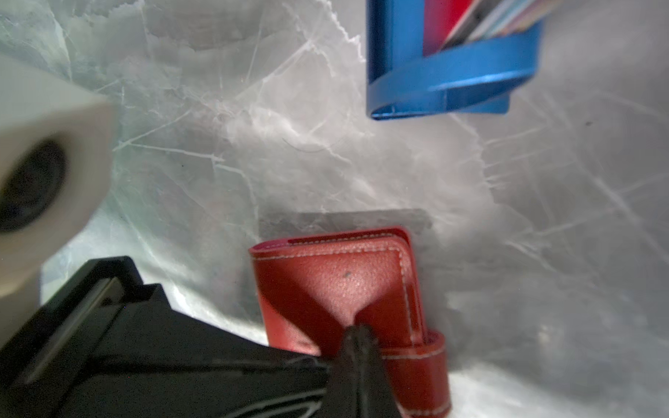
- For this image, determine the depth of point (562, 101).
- Roughly 2.4 in.
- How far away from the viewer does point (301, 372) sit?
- About 3.4 in from the camera.
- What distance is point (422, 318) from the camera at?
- Approximately 3.3 in.
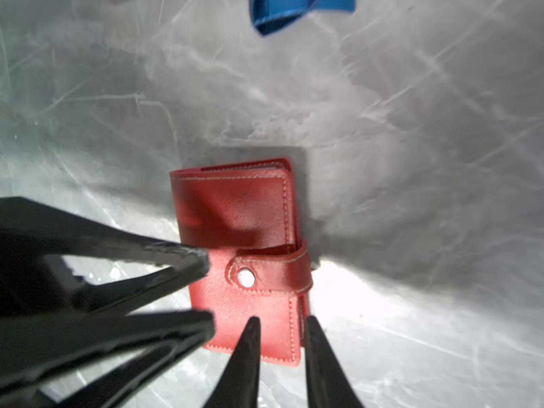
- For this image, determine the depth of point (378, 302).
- Roughly 4.7 in.
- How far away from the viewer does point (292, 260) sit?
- About 4.3 in from the camera.
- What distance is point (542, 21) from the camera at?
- Approximately 3.0 in.
